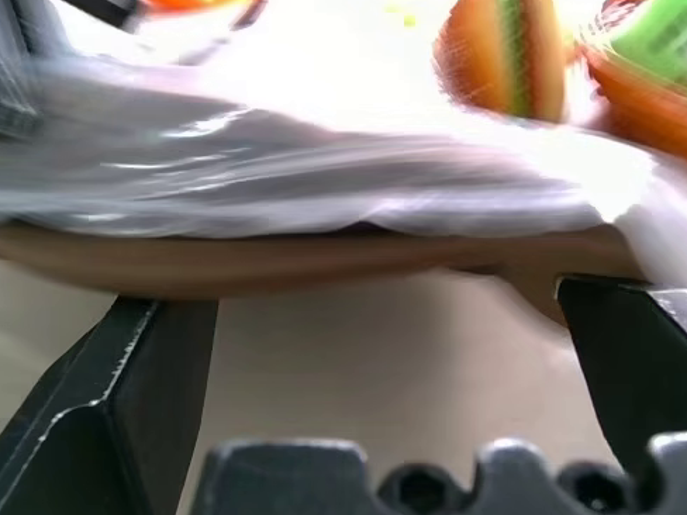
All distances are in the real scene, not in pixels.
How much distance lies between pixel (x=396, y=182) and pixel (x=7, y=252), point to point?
About 2.3 inches.
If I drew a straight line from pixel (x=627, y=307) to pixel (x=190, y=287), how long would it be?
About 2.4 inches.
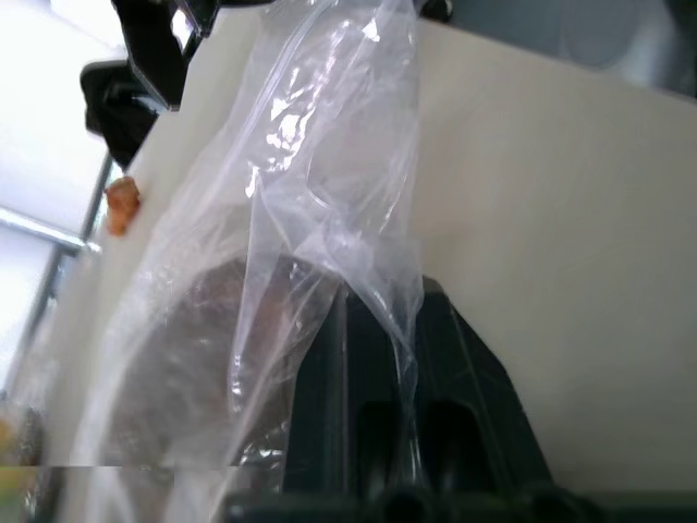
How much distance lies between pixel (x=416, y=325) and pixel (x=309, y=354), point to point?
About 0.7 inches.
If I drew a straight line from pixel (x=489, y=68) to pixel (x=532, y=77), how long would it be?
About 0.5 inches.
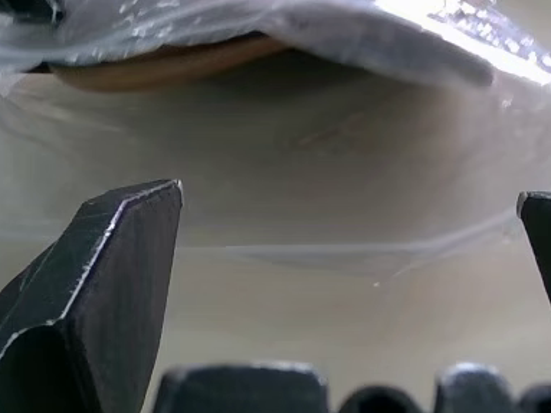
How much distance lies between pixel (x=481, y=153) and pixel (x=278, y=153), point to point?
About 3.0 inches.
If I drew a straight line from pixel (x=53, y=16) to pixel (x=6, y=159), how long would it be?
About 3.7 inches.
